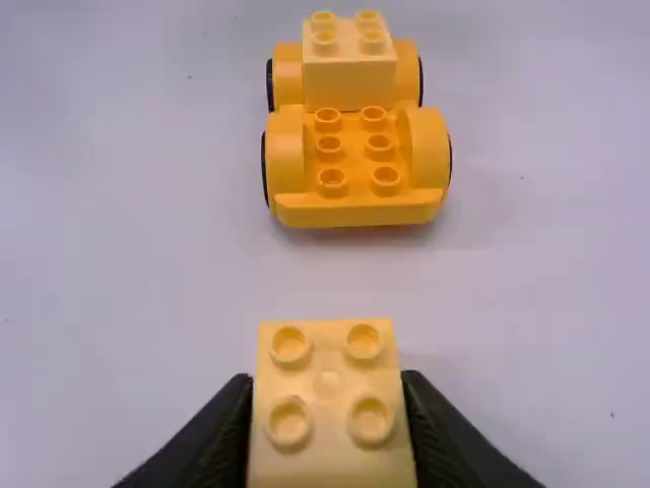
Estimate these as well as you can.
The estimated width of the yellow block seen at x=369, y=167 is 55 millimetres.
